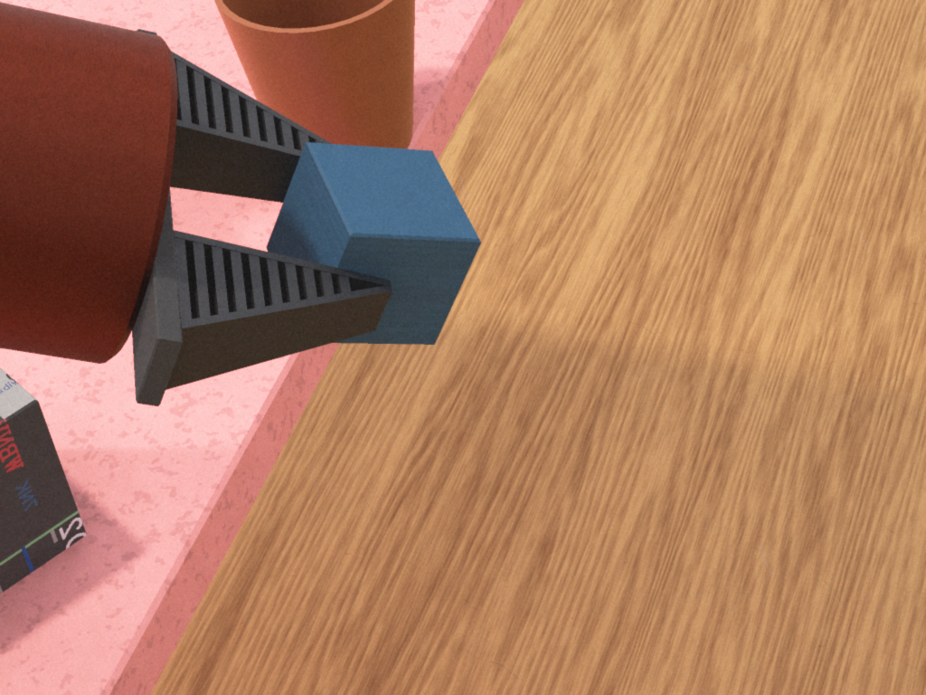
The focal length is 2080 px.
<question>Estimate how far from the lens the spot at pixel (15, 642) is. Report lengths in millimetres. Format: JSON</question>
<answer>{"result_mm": 746}</answer>
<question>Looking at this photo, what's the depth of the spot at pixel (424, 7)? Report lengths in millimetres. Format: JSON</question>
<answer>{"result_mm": 1004}</answer>
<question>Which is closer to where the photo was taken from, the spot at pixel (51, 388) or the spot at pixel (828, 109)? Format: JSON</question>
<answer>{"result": "spot at pixel (51, 388)"}</answer>
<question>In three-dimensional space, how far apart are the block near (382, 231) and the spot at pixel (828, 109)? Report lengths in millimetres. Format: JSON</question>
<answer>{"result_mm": 1574}</answer>
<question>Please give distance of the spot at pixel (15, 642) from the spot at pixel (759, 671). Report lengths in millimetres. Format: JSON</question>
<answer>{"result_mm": 913}</answer>
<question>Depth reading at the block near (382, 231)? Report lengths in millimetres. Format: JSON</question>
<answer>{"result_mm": 526}</answer>
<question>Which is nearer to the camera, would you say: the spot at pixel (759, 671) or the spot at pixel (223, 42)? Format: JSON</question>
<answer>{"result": "spot at pixel (223, 42)"}</answer>
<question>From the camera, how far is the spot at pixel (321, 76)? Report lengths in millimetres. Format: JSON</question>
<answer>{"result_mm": 864}</answer>
